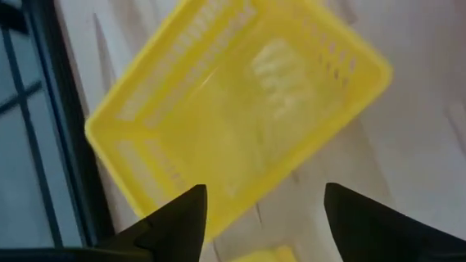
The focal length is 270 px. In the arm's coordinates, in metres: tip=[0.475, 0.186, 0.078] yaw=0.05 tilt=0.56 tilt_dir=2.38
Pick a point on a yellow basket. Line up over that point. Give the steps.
Yellow basket: pixel (253, 76)
Going straight down, the gripper lands at: (301, 182)
Gap right in the picture ≈ -0.033 m
Gap up in the picture ≈ 0.077 m
Picture right, in the arm's axes = (cos(yaw), sin(yaw)) = (cos(0.05), sin(0.05)) = (0.999, 0.050)
Picture up, in the arm's axes = (-sin(yaw), cos(yaw)) = (-0.050, 0.999)
Move = gap right × picture right + gap up × picture up = -0.033 × (0.999, 0.050) + 0.077 × (-0.050, 0.999) = (-0.037, 0.075) m
Goal = tip + move = (0.475, 0.186) + (-0.037, 0.075) = (0.438, 0.261) m
Distance to move = √((-0.037)² + 0.075²) = 0.084 m
Already lined up (within 0.02 m)? 0.084 ≥ 0.02, so no
